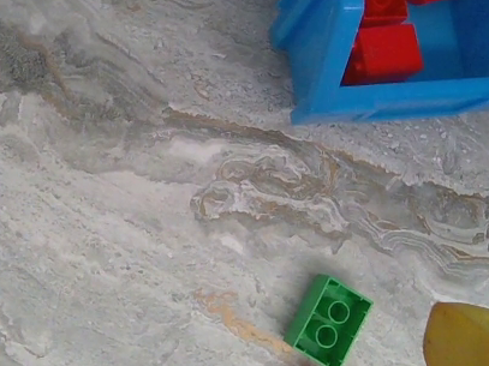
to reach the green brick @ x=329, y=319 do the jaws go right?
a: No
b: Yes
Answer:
b
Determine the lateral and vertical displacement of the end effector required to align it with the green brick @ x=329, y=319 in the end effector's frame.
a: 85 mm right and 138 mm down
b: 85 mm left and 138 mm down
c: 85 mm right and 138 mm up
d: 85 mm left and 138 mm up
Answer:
a
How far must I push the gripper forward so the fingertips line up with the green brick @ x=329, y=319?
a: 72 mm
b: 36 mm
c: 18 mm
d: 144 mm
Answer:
d
